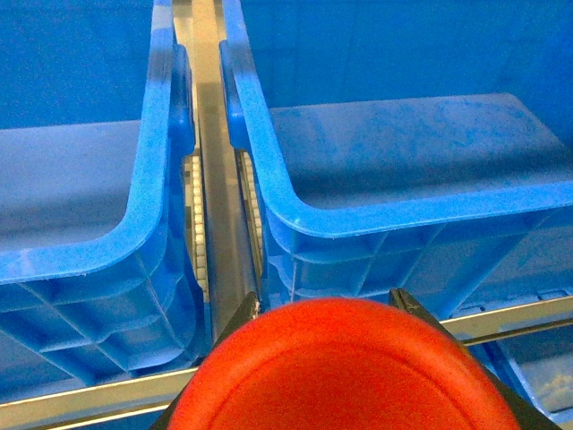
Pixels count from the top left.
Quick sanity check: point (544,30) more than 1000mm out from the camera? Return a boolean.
false
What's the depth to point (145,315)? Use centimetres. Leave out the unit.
19.5
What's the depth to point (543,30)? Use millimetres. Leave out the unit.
445
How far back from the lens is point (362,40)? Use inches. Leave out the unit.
16.1
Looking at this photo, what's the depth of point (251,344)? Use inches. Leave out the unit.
3.0
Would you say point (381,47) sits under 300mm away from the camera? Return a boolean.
false
